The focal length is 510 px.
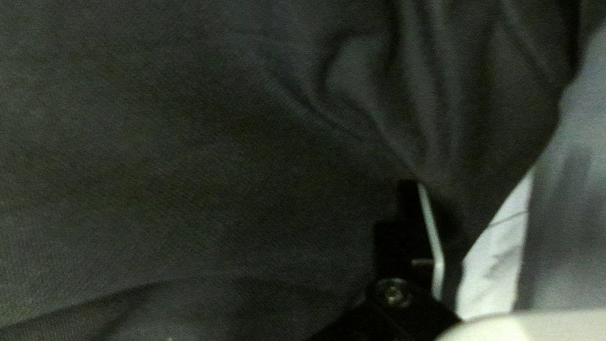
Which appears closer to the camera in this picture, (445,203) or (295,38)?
(295,38)

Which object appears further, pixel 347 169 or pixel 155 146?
pixel 347 169

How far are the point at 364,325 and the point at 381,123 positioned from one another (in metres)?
0.063

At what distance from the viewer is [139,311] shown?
13.7cm

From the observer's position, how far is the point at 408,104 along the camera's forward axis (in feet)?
0.495

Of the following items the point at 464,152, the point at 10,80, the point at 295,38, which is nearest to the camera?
the point at 10,80

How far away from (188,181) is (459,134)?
0.080 meters

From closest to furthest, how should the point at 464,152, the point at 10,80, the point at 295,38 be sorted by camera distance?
the point at 10,80 < the point at 295,38 < the point at 464,152

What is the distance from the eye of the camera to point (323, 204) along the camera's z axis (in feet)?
0.493

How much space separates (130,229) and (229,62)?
0.156 feet

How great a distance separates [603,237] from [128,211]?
0.698 ft

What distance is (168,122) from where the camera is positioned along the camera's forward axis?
0.415 feet

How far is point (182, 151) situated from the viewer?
13.0cm

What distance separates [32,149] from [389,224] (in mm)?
85

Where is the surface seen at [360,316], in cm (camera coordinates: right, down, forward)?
(1.2, 3.0, 10.5)

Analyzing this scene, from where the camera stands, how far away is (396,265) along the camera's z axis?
11.9 cm

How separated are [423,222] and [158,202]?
65 millimetres

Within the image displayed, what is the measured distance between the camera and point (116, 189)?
12.5 centimetres

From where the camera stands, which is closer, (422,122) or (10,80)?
(10,80)

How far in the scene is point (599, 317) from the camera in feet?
0.243

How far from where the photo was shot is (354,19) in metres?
0.138

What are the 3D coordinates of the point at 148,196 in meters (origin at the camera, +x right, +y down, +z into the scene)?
(-0.037, 0.006, 0.128)

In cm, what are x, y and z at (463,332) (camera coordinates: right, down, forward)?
(2.5, 2.5, 7.6)
